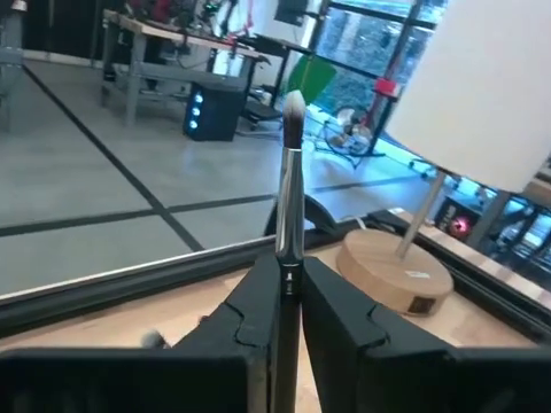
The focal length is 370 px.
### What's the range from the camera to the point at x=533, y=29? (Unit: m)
0.315 meters.

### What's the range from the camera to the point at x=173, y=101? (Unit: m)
4.099 meters.

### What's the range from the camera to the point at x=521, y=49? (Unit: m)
0.322 meters.

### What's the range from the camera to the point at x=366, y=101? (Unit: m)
4.209 meters.

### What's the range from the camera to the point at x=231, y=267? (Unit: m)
0.404 meters.

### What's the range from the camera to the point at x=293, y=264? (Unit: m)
0.101 meters.

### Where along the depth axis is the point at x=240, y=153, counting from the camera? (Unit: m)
3.407 meters.

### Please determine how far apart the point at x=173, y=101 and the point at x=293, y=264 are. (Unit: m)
4.323 meters.

